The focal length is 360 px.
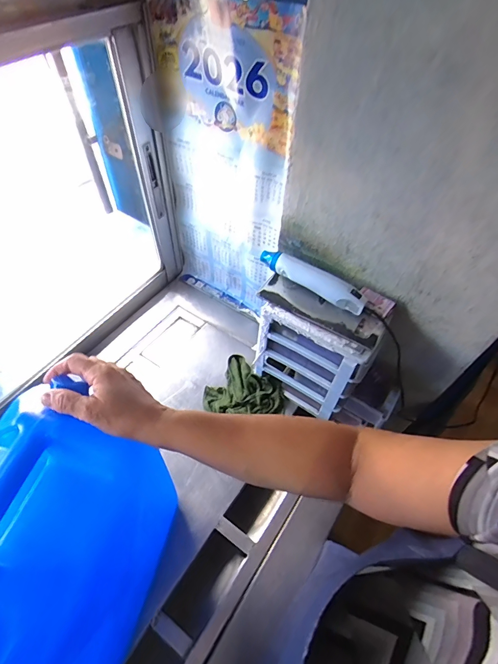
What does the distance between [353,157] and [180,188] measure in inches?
19.28

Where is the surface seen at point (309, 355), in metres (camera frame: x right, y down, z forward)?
(0.119, 0.047, 0.708)

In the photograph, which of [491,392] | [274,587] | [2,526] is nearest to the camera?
[2,526]

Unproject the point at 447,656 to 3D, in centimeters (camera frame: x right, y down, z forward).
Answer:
(11.0, 17.9, 20.0)

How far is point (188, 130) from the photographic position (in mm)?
768

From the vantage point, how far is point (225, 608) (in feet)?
2.084

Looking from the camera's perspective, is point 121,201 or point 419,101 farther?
point 121,201

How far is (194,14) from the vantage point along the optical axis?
0.597 metres

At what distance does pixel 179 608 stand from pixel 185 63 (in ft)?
3.202

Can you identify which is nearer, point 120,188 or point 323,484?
point 323,484

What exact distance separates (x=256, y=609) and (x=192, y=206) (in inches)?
34.99

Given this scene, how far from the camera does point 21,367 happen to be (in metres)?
1.191

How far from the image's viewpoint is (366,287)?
711mm

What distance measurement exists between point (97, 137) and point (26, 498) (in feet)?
3.825

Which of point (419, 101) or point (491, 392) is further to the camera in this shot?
point (491, 392)

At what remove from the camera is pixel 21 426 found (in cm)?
35.3

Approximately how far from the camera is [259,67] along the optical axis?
58.7cm

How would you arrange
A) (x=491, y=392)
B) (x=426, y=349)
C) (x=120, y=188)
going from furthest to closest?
(x=491, y=392) → (x=120, y=188) → (x=426, y=349)

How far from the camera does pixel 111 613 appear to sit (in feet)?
1.484

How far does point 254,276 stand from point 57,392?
660mm

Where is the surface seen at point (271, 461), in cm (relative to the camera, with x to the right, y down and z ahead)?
(2.2, 12.8, 35.7)

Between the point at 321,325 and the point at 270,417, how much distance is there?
1.101ft

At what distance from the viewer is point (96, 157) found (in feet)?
4.020
